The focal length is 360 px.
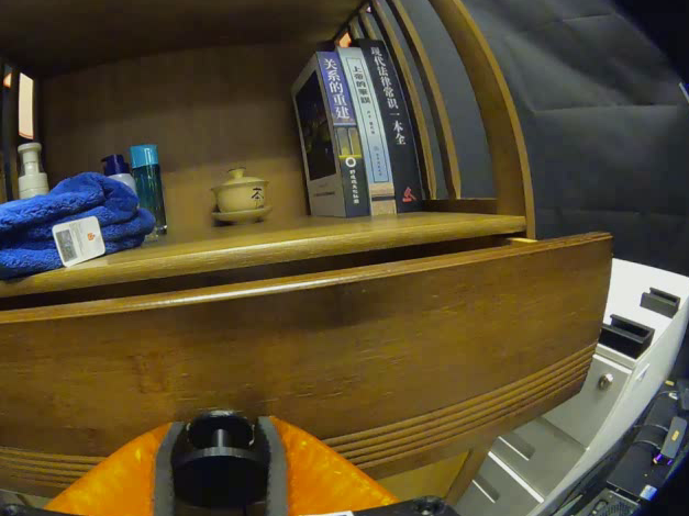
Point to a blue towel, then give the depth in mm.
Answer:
[24,230], 178 mm

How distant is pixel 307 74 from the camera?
18.10 inches

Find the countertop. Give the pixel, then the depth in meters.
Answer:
(277, 246), 0.240 meters

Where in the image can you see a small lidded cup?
(241,194)

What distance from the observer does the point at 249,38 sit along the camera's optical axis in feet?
1.72

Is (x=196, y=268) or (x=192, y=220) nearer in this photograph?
(x=196, y=268)

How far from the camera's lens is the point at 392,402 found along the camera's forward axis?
0.17 m

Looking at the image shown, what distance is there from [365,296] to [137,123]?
568 mm

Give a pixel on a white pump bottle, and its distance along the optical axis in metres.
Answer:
[32,170], 0.361 metres

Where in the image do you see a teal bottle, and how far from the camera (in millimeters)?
(148,186), 436 millimeters

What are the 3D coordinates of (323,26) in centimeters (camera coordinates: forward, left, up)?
(51.6, -1.0, 46.6)

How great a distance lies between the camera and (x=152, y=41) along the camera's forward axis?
1.454ft

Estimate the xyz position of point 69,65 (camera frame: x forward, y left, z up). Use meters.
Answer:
(0.413, 0.436, 0.422)

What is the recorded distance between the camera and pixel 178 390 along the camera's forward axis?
0.13 metres

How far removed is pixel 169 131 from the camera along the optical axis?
0.52 m

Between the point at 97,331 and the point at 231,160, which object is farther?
the point at 231,160

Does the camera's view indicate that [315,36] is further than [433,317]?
Yes

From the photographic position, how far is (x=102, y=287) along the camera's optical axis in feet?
0.68

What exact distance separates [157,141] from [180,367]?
21.16 inches

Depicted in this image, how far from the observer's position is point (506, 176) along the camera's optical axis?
1.042ft

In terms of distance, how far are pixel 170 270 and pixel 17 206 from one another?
0.13 meters

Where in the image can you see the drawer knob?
[219,463]

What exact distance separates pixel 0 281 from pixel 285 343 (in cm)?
22.1
